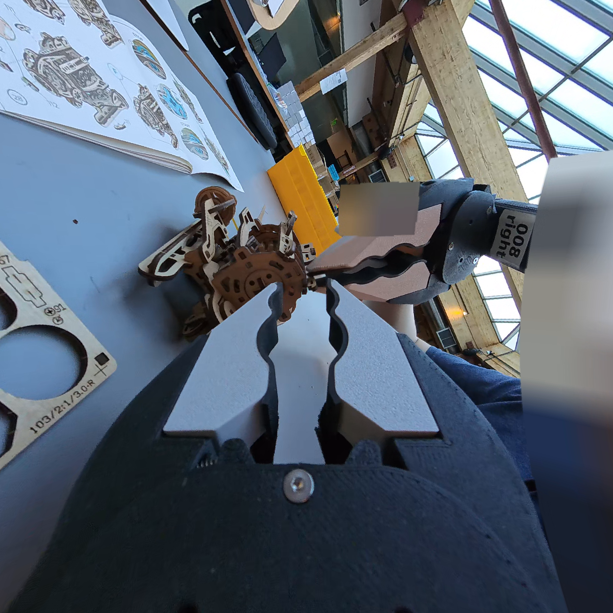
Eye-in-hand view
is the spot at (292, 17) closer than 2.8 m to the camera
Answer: no
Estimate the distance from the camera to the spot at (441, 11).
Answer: That's 3.62 m.
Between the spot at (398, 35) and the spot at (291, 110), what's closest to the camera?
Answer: The spot at (291, 110) is closer to the camera.
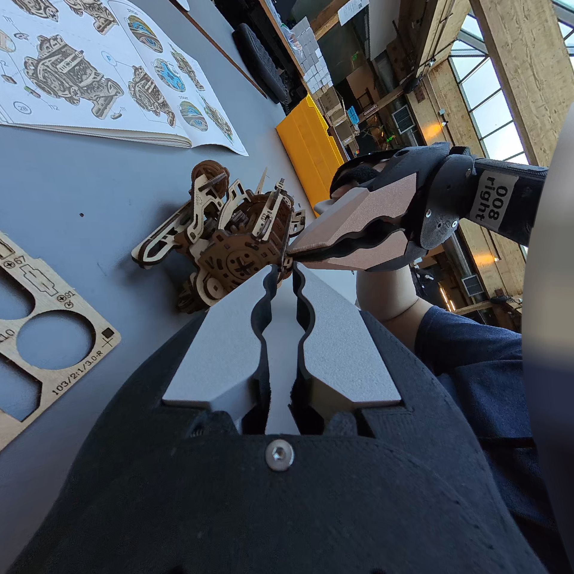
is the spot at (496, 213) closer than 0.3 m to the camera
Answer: yes
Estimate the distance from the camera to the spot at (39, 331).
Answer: That's 0.10 m.
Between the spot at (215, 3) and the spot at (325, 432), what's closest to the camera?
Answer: The spot at (325, 432) is closer to the camera.
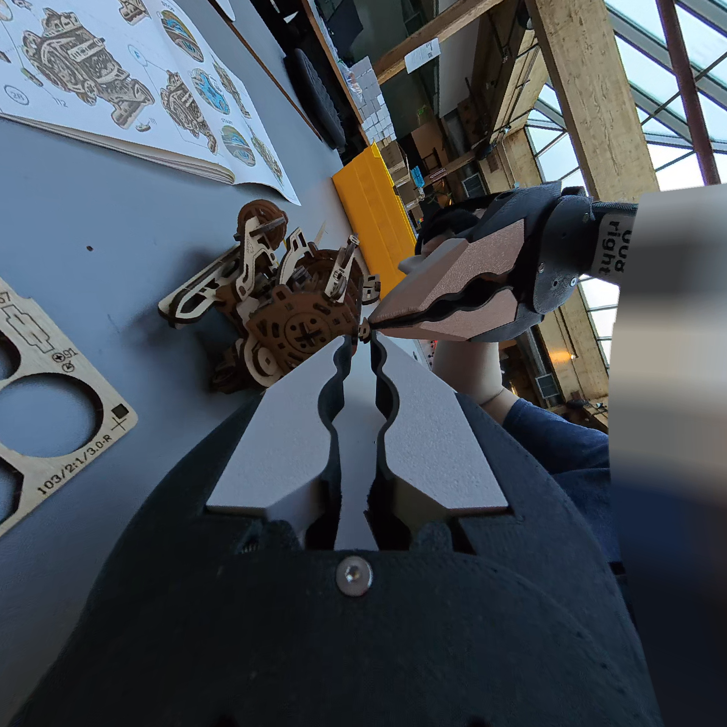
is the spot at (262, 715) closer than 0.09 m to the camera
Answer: yes
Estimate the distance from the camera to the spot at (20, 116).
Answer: That's 0.12 m.
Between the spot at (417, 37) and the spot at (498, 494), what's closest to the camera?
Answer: The spot at (498, 494) is closer to the camera.
